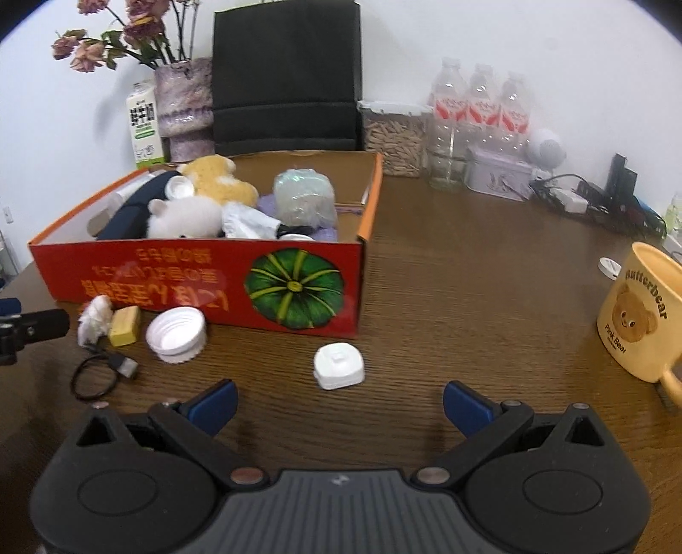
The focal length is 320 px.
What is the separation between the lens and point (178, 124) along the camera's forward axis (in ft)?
1.47

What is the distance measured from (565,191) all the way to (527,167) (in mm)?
123

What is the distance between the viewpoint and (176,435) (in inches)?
2.63

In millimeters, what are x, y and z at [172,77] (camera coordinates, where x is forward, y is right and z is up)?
(389, -300, 408)

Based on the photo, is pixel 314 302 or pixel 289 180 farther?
pixel 289 180

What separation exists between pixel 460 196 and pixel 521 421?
42.7 centimetres

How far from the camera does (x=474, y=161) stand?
1.393ft

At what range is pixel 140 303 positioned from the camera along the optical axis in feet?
0.68

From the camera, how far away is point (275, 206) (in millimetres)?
286

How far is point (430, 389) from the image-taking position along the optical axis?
17.3cm

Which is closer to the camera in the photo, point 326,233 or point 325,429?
point 325,429

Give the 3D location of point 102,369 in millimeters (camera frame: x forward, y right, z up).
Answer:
(174, -170, -44)

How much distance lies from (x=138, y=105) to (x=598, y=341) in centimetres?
80.3

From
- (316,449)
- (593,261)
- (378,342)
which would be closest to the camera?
(316,449)

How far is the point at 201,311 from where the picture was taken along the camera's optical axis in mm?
202

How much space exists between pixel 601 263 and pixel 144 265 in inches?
17.85

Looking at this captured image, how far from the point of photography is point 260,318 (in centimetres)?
19.9

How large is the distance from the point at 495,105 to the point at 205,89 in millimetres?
521

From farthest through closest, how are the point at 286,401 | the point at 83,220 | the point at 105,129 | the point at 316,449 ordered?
the point at 105,129 → the point at 83,220 → the point at 286,401 → the point at 316,449

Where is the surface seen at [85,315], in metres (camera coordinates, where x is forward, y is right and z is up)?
(0.179, -0.191, -0.006)

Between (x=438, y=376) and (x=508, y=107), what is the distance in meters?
0.52

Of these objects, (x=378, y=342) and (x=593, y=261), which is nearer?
(x=378, y=342)

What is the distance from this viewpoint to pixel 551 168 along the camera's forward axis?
45.6cm
